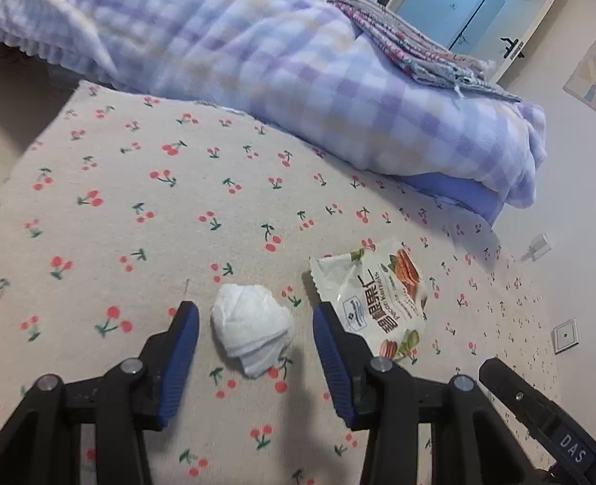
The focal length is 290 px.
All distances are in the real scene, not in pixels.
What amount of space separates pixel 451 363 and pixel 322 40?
0.995 feet

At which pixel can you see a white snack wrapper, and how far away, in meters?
[381,303], 0.166 meters

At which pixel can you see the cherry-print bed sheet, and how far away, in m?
[114, 222], 0.133 m

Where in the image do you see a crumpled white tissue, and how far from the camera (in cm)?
[251,328], 11.9 cm

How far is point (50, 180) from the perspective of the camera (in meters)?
0.128

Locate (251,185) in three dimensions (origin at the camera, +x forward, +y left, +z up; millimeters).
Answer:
(191, 30, 38)

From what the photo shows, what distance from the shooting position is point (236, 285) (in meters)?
0.136

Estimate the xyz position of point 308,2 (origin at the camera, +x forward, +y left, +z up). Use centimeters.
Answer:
(24.6, -2.3, 26.5)

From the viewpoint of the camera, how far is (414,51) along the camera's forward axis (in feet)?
0.752

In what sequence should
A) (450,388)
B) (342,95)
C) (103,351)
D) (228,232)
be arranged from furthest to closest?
(342,95)
(228,232)
(103,351)
(450,388)

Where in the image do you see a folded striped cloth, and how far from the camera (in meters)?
[410, 46], 0.233 meters

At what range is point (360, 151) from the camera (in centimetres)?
24.5

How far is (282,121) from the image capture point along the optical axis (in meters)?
0.245

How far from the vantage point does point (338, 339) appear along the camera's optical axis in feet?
0.314

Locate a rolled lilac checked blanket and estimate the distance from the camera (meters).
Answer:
[247,55], 0.236 meters

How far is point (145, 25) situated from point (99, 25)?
3.24 inches

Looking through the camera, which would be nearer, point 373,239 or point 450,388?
point 450,388

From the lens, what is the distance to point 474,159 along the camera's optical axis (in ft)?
0.733

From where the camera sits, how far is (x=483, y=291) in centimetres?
27.8

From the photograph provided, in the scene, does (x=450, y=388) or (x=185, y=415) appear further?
(x=185, y=415)

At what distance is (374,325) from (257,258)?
0.077 metres

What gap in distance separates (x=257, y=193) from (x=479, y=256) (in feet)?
0.898
